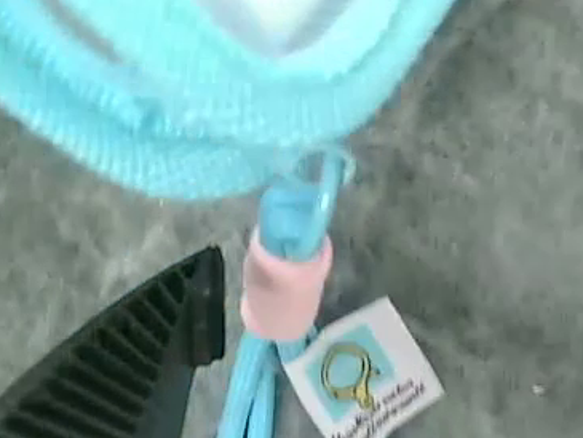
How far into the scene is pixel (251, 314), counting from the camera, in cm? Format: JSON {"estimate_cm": 14.3}
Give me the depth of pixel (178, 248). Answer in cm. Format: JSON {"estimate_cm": 16.7}
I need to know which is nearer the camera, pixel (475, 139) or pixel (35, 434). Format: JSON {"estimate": "pixel (35, 434)"}
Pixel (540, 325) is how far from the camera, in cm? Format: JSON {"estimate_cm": 17.2}
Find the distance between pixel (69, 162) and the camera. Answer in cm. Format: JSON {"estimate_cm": 16.5}
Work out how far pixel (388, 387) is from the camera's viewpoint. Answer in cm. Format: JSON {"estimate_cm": 16.7}
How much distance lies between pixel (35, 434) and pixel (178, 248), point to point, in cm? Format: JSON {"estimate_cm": 7.9}
